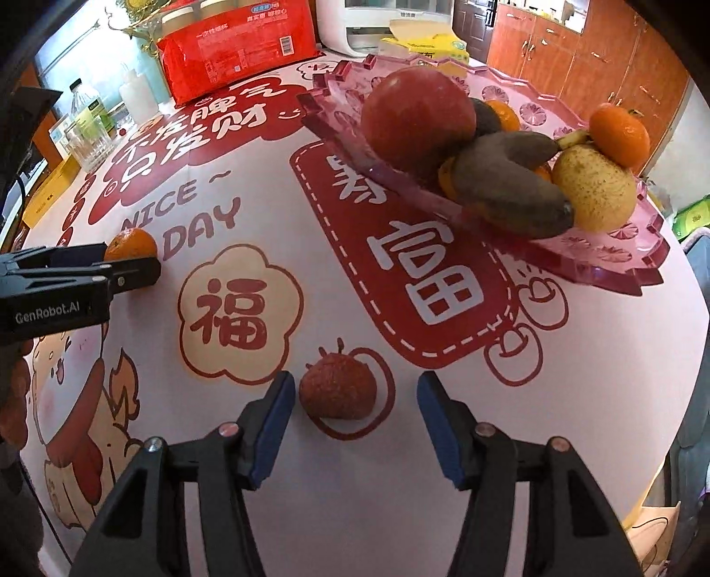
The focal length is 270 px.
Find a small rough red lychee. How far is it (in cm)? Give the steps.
Pixel: (338, 391)
Edge pixels: (301, 378), (376, 398)
Size in the image = sqrt((376 - 301)**2 + (398 - 378)**2) = 78 px
Physical size ~ 3.2 cm
Depth = focal length * physical size / size in the image = 270 * 3.2 / 78 = 11.1 cm
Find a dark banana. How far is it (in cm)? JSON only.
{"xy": [510, 190], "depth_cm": 7.1}
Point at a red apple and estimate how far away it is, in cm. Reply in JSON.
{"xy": [417, 118], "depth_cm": 10.4}
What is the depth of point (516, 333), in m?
0.13
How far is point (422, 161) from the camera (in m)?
0.12
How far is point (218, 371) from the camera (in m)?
0.13
